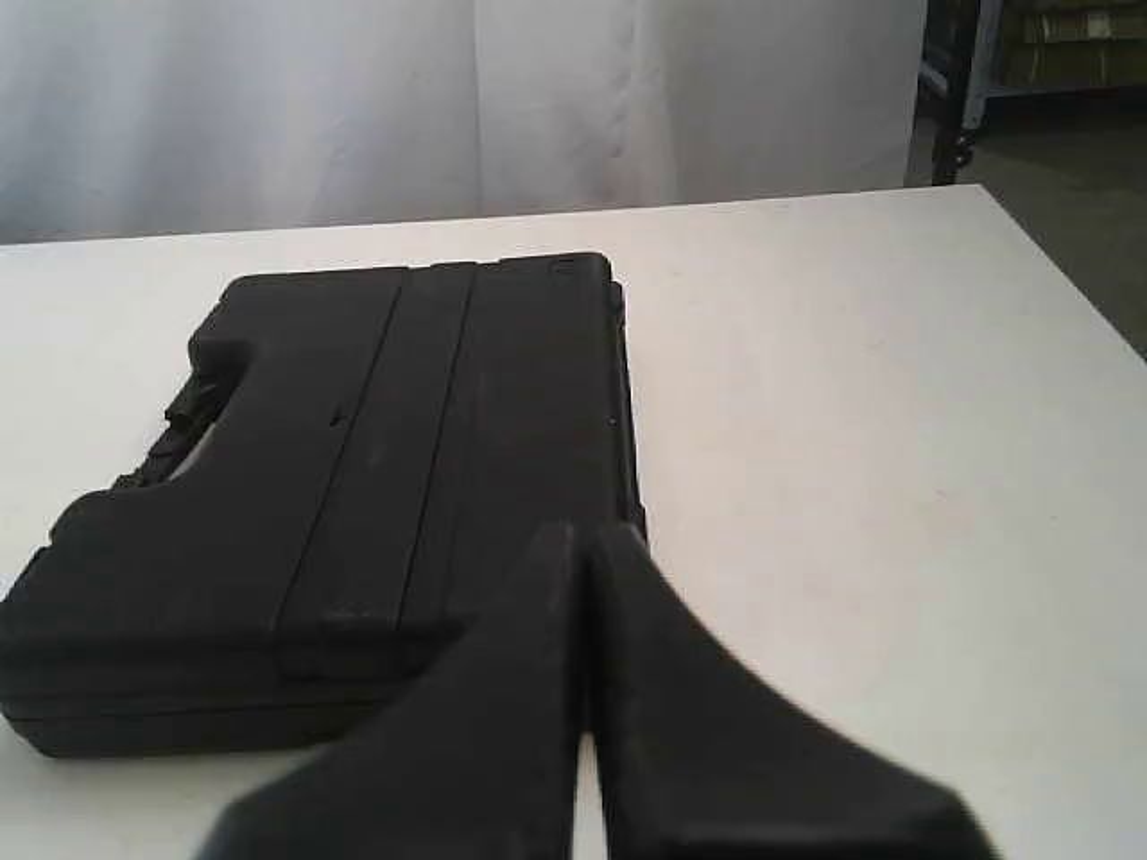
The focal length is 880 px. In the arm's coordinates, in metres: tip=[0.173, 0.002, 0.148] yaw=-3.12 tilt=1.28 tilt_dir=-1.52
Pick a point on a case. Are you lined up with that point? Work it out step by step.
Case: at (343, 486)
Where the gripper would land if it went straight down: below the picture
Error right in the picture ≈ -0.095 m
Error up in the picture ≈ 0.171 m
Picture right, in the arm's axes = (cos(yaw), sin(yaw)) = (cos(-3.12), sin(-3.12)) = (-1.000, -0.022)
Picture up, in the arm's axes = (-sin(yaw), cos(yaw)) = (0.022, -1.000)
Move = error right · picture right + error up · picture up = -0.095 · (-1.000, -0.022) + 0.171 · (0.022, -1.000) = (0.099, -0.169) m
New position = tip + move = (0.173, 0.002) + (0.099, -0.169) = (0.272, -0.167) m
Distance to move = √(0.099² + (-0.169)²) = 0.196 m
Lined up (within 0.02 m)? 0.196 ≥ 0.02, so no
